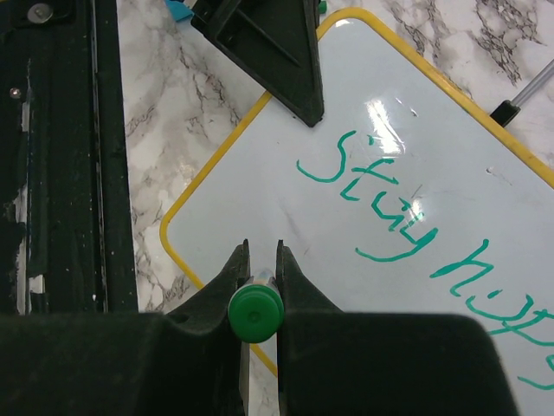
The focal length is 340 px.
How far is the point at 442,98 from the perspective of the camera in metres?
0.194

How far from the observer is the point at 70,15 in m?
0.377

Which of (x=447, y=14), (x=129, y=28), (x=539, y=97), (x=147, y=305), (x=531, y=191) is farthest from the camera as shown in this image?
(x=129, y=28)

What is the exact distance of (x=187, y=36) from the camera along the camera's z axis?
36.3 cm

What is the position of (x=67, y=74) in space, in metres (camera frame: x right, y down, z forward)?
(-0.227, -0.145, 0.359)

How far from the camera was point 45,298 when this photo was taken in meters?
0.289

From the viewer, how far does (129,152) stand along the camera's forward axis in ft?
1.069

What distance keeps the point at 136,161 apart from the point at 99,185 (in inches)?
1.64

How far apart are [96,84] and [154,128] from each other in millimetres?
92

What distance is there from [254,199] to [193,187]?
0.154 ft

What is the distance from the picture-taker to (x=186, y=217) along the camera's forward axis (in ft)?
0.792

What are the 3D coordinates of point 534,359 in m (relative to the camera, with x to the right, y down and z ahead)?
(0.145, 0.085, 0.191)

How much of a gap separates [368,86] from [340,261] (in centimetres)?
10.8

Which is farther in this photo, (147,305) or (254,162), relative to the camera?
(147,305)

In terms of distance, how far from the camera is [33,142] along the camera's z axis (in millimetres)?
336

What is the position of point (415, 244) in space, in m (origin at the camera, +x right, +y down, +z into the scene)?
(0.082, 0.021, 0.203)

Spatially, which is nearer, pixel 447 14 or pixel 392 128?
pixel 392 128

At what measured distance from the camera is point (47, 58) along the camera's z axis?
1.200 feet

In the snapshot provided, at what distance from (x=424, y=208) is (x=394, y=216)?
1.8 cm

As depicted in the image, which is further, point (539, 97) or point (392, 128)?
point (539, 97)

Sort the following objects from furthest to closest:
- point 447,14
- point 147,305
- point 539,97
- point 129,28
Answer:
point 129,28, point 447,14, point 539,97, point 147,305

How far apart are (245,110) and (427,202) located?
200mm

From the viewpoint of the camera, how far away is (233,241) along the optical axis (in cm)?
23.1
